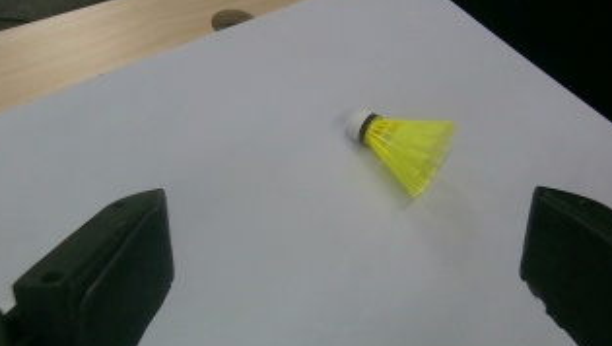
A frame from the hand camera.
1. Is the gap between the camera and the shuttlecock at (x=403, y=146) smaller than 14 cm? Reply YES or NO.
NO
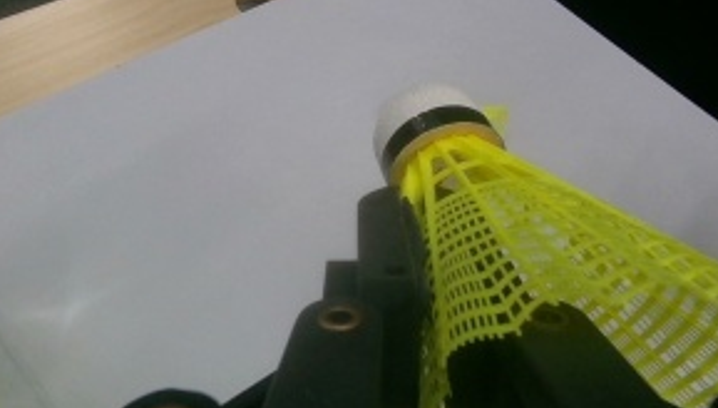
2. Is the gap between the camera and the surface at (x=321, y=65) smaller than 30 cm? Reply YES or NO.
NO
